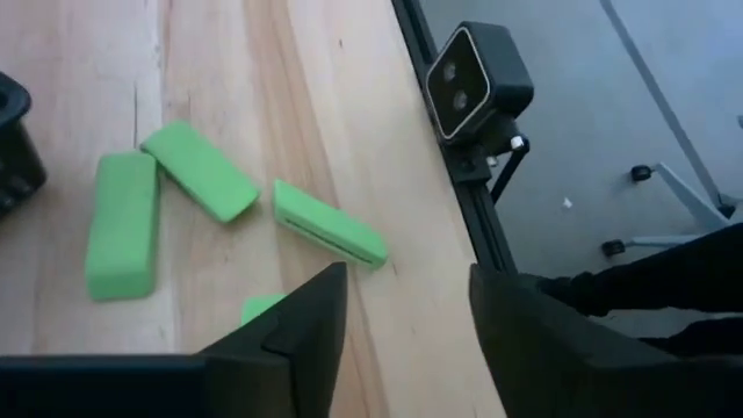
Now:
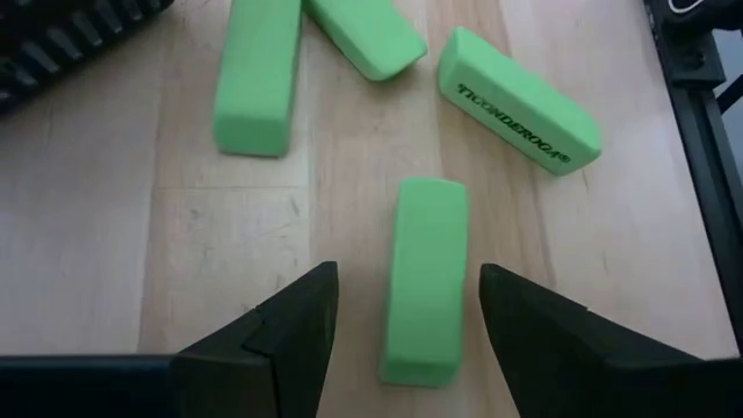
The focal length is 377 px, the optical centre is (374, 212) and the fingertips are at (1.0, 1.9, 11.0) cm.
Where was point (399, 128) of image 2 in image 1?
[247, 254]
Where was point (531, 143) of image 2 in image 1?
[345, 252]
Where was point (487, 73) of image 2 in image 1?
[298, 213]
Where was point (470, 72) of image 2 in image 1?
[287, 212]
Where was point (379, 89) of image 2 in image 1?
[228, 226]
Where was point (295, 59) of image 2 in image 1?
[154, 218]
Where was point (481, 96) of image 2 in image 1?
[301, 226]
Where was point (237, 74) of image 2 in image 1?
[103, 240]
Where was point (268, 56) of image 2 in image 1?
[129, 221]
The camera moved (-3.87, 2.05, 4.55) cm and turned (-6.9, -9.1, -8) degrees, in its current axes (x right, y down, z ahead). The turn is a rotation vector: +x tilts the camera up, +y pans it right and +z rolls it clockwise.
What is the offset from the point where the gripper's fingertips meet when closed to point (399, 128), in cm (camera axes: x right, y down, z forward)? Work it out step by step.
Same point in image 1: (247, 254)
Lens distortion: small
Corrected for the turn = (247, 254) rotated by (6.9, 9.1, 8) degrees = (310, 195)
Parallax in x = 310 - 399 = -89 px
Pixels from centre = 310 - 374 = -64 px
Depth = (focal length * move right - pixels from centre * move ahead) / parallax = (377 * (-3.87) - (-64) * 4.55) / (-89) = (-1458.99 - (-291.2)) / (-89) = -1167.79 / (-89) = 13.1 cm
Right of the camera = (x - centre x) * depth / focal length = (399 - 374) * 13.1 / 377 = 0.9 cm
Down from the camera = (y - centre y) * depth / focal length = (128 - 212) * 13.1 / 377 = -2.9 cm
Offset = (right, down, depth) - fingertips = (0.9, -2.9, 13.1) - (1.0, 1.9, 11.0) = (-0.1, -4.8, 2.1) cm
Between the fingers? no
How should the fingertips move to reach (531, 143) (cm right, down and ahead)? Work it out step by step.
Same point in image 1: (345, 252)
Lens distortion: small
Corrected for the turn = (345, 252) rotated by (6.9, 9.1, 8) degrees = (403, 206)
Parallax in x = 403 - 531 = -128 px
Pixels from centre = 403 - 374 = 29 px
Depth = (focal length * move right - pixels from centre * move ahead) / parallax = (377 * (-3.87) - 29 * 4.55) / (-128) = (-1458.99 - 131.95) / (-128) = -1590.94 / (-128) = 12.4 cm
Right of the camera = (x - centre x) * depth / focal length = (531 - 374) * 12.4 / 377 = 5.2 cm
Down from the camera = (y - centre y) * depth / focal length = (143 - 212) * 12.4 / 377 = -2.3 cm
Offset = (right, down, depth) - fingertips = (5.2, -2.3, 12.4) - (1.0, 1.9, 11.0) = (4.2, -4.2, 1.4) cm
Between the fingers? no
